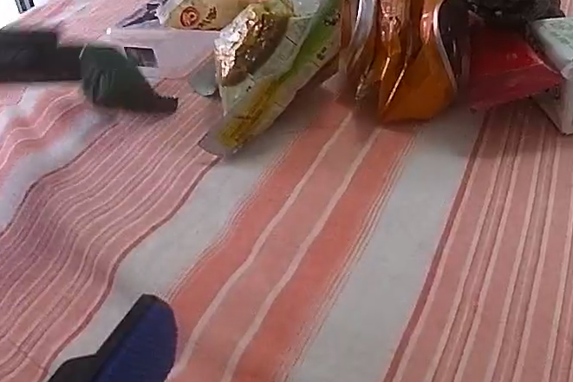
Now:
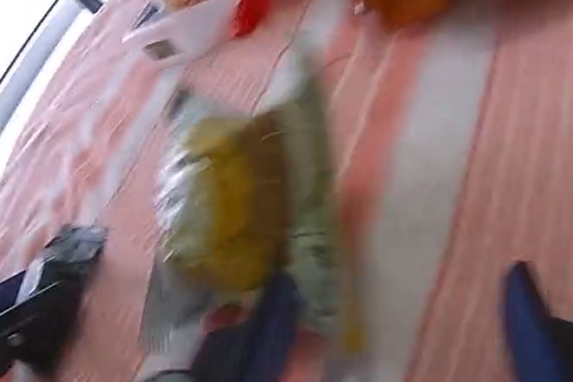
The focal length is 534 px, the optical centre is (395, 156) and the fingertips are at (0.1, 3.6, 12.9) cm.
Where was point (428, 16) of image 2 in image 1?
[418, 117]
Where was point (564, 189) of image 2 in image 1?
[513, 294]
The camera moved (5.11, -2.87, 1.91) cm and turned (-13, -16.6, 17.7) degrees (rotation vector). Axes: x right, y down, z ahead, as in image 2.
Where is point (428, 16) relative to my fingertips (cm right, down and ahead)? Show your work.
In image 1: (418, 117)
Lens distortion: small
Without the rotation = (418, 117) rotated by (13, 16.6, -17.7) degrees = (548, -45)
Parallax in x = 548 − 428 = 120 px
Pixels from centre = 548 − 395 = 153 px
Depth = (focal length × move right − pixels from centre × move ahead) ÷ parallax = (534 × 5.11 − 153 × 1.91) ÷ 120 = (2728.74 − 292.23) ÷ 120 = 2436.51 ÷ 120 = 20.3 cm
Right of the camera ≈ 1.3 cm
Down from the camera ≈ -5.5 cm
Offset = (right, down, depth) − fingertips = (1.3, -5.5, 20.3) − (0.1, 3.6, 12.9) = (1.2, -9.1, 7.4) cm
Between the fingers? no
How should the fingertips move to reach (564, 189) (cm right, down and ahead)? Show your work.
In image 1: (513, 294)
Lens distortion: small
Without the rotation = (513, 294) rotated by (13, 16.6, -17.7) degrees = (707, 109)
Parallax in x = 707 − 564 = 143 px
Pixels from centre = 707 − 395 = 312 px
Depth = (focal length × move right − pixels from centre × move ahead) ÷ parallax = (534 × 5.11 − 312 × 1.91) ÷ 143 = (2728.74 − 595.92) ÷ 143 = 2132.82 ÷ 143 = 14.9 cm
Right of the camera ≈ 4.9 cm
Down from the camera ≈ 1.0 cm
Offset = (right, down, depth) − fingertips = (4.9, 1.0, 14.9) − (0.1, 3.6, 12.9) = (4.8, -2.6, 2.0) cm
Between the fingers? no
